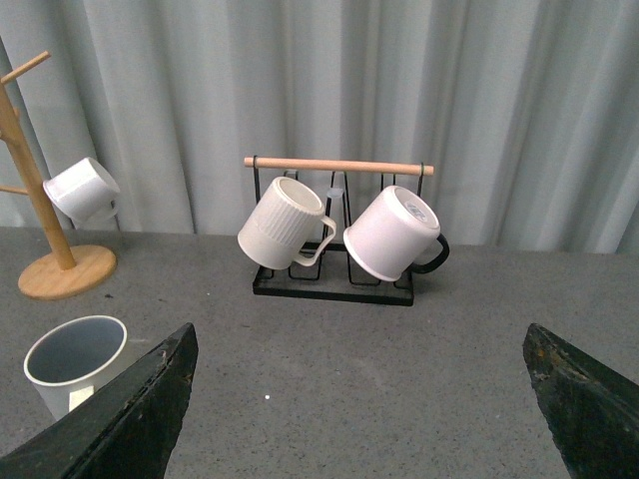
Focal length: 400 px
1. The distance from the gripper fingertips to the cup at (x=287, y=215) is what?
0.380 metres.
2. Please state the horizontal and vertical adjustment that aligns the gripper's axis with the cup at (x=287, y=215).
Left: 0.049 metres, down: 0.137 metres.
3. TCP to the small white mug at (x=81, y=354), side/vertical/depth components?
Left: 0.234 metres, down: 0.206 metres, forward: 0.193 metres.
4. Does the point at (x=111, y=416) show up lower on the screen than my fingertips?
Yes.
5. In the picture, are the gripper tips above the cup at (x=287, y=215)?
No.
